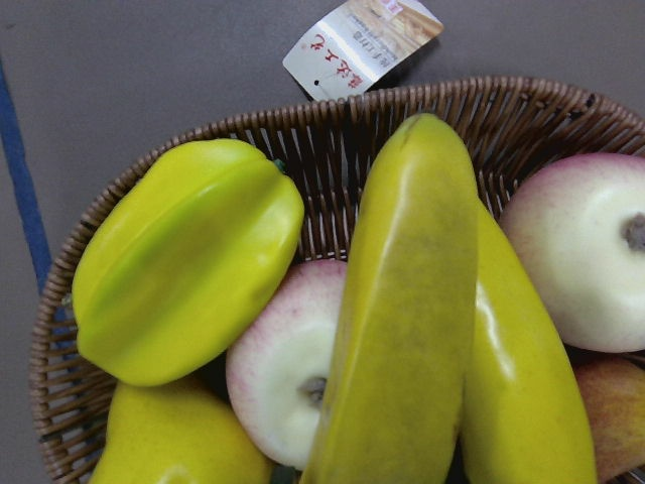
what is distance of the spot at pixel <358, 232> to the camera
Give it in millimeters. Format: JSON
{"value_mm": 146}
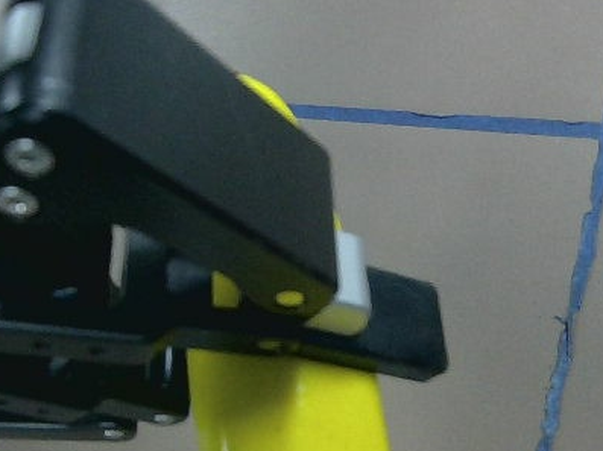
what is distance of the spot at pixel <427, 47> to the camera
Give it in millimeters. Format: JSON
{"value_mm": 464}
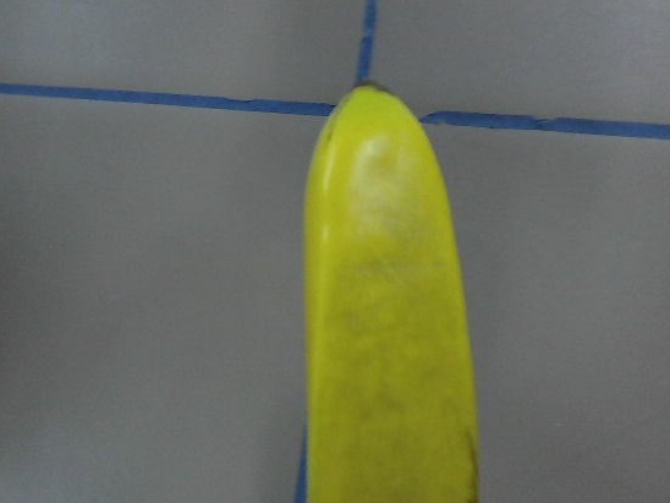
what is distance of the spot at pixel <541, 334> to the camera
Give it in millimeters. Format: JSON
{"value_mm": 376}
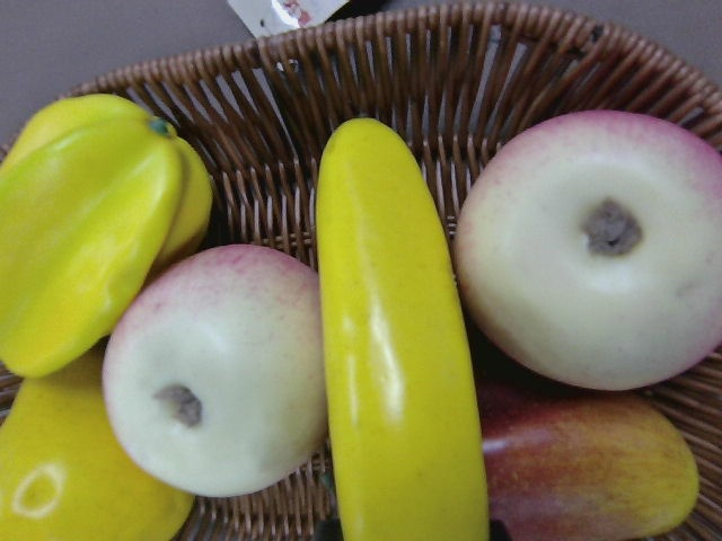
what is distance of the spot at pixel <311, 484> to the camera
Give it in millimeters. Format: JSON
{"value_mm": 222}
